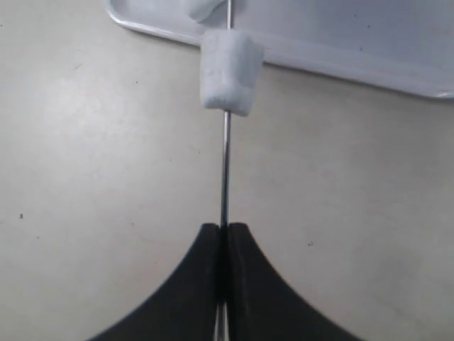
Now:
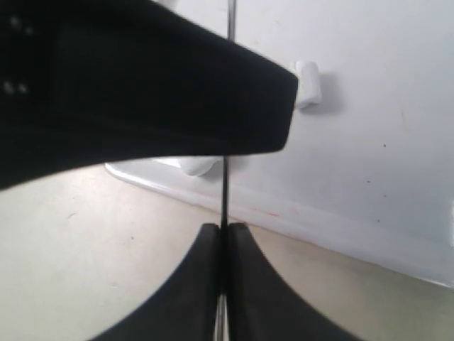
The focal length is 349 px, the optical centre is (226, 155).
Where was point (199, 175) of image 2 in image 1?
[202, 19]
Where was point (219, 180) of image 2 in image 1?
[224, 25]
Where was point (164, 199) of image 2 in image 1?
[167, 45]
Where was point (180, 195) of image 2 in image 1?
[183, 38]
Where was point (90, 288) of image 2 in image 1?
[98, 129]
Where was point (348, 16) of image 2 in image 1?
out of view
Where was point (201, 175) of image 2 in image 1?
[204, 20]
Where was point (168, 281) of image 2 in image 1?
on the gripper
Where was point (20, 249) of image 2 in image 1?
[28, 100]
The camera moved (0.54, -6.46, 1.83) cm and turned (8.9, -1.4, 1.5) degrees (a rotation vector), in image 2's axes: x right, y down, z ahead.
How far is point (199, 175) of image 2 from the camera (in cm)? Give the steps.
In image 1: (202, 19)
Lens distortion: small
Without the rotation = (202, 19) rotated by (-8.9, 1.4, -1.5) degrees = (209, 79)
Parallax in y = 79 - 175 = -96 px
Pixels from centre = 79 - 155 = -76 px
Depth = (focal length · move down - pixels from centre · move ahead) / parallax = (349 · (-6.46) - (-76) · 1.83) / (-96) = (-2254.54 - (-139.08)) / (-96) = -2115.46 / (-96) = 22.0 cm
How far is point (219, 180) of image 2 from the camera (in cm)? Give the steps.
In image 1: (224, 25)
Lens distortion: small
Without the rotation = (224, 25) rotated by (-8.9, 1.4, -1.5) degrees = (230, 84)
Parallax in y = 84 - 180 = -96 px
Pixels from centre = 84 - 155 = -71 px
Depth = (focal length · move down - pixels from centre · move ahead) / parallax = (349 · (-6.46) - (-71) · 1.83) / (-96) = (-2254.54 - (-129.93)) / (-96) = -2124.61 / (-96) = 22.1 cm
